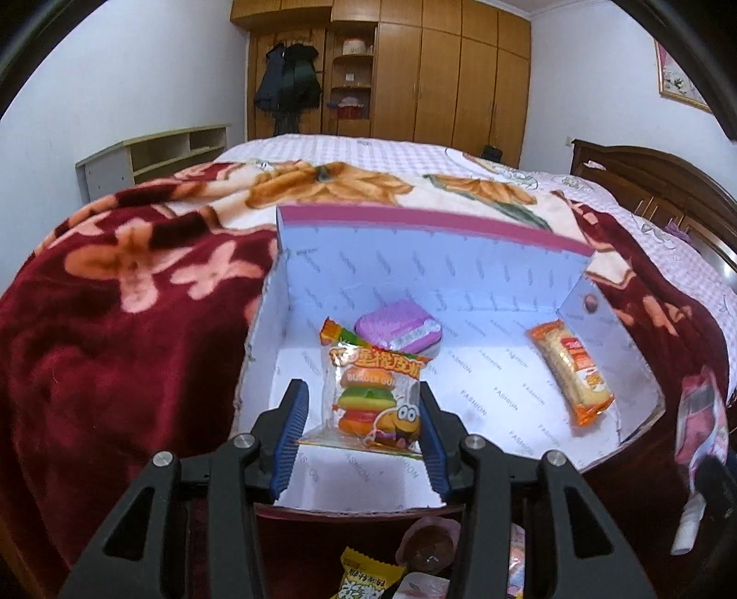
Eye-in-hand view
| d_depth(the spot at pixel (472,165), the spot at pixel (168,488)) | 0.674m. |
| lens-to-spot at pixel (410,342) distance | 0.183m. |
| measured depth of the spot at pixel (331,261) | 0.200m. |
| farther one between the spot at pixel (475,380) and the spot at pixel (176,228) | The spot at pixel (176,228). |
